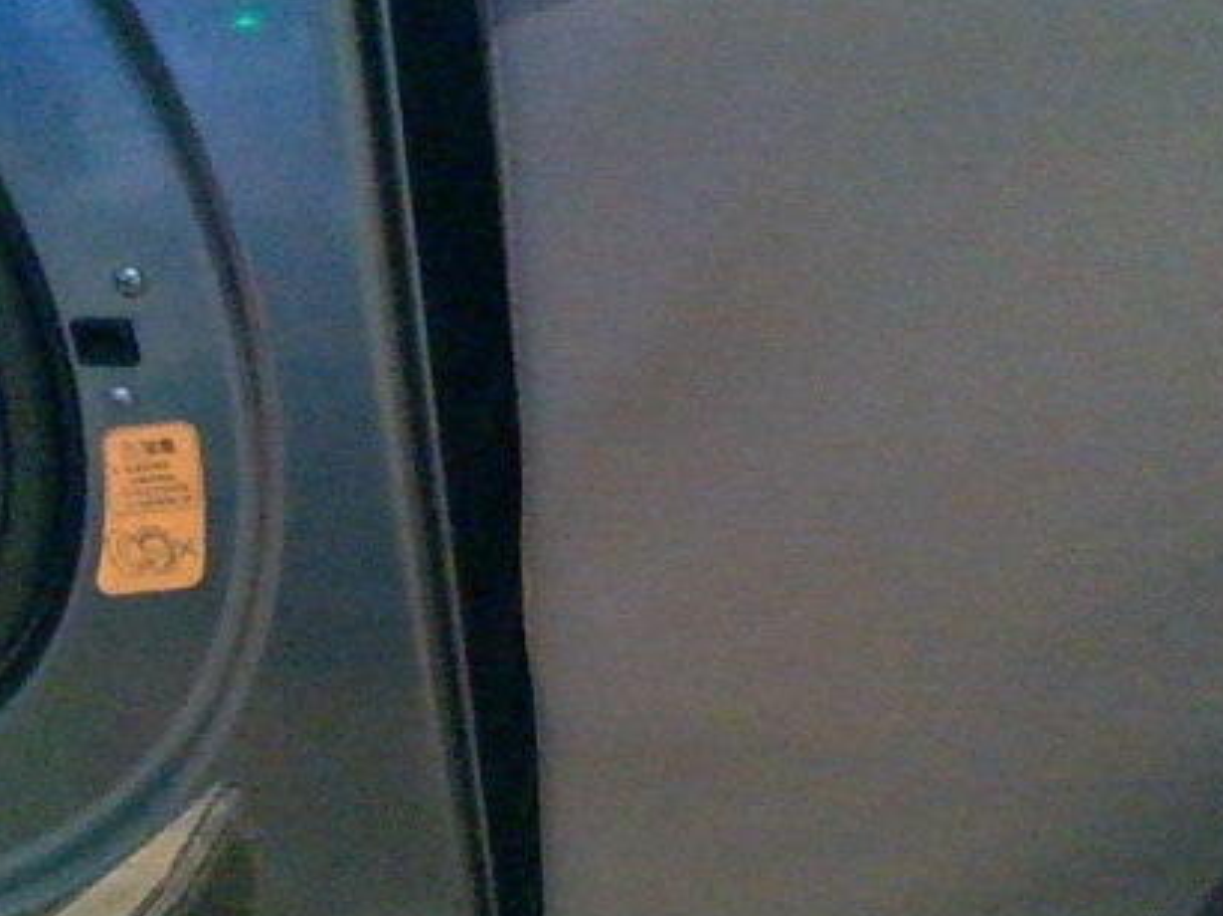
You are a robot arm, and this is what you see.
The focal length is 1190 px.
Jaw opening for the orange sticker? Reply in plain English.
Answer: The orange sticker measures 1.2 in across.
